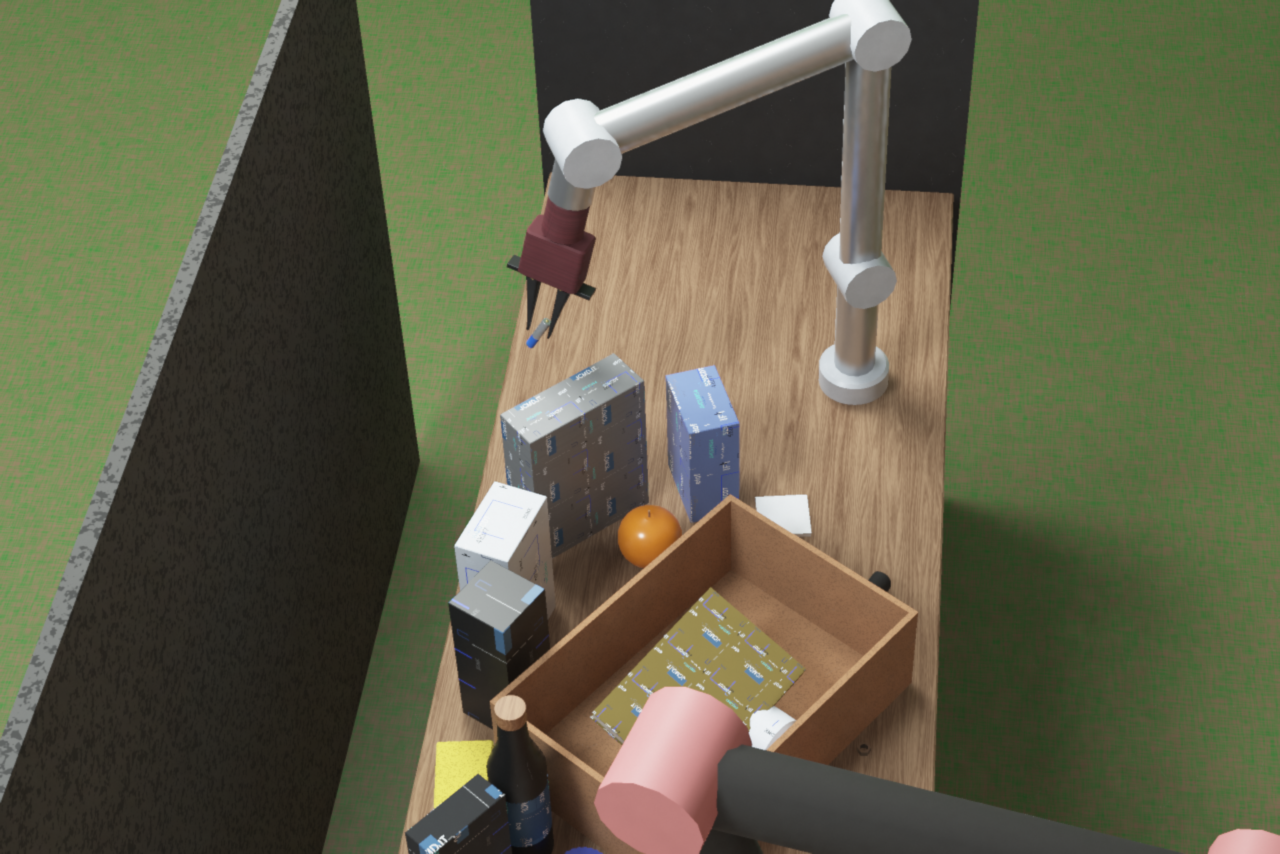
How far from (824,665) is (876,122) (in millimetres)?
598

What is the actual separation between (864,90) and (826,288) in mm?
508

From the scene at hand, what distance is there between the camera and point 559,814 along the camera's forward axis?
240.6 centimetres

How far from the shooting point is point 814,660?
254.1 cm

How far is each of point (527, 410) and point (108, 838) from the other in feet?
2.15

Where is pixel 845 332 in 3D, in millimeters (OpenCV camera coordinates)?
(246, -113, 2760)

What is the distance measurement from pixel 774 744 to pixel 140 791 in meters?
0.64

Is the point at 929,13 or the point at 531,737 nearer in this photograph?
the point at 531,737

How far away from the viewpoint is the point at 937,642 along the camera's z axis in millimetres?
2558

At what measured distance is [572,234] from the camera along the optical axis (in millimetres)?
2493

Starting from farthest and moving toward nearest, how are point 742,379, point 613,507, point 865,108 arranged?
point 742,379, point 613,507, point 865,108

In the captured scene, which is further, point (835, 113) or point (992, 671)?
point (992, 671)

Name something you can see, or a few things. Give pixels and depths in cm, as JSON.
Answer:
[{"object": "tile", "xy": [787, 512], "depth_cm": 269.2}]

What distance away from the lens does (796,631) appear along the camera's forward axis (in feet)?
8.43

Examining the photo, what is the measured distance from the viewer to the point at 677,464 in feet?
8.84

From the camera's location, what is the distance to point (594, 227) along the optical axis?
10.057 ft

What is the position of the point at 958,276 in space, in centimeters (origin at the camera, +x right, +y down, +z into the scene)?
(53.7, -25.4, 389.4)

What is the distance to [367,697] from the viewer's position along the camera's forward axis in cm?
330.3
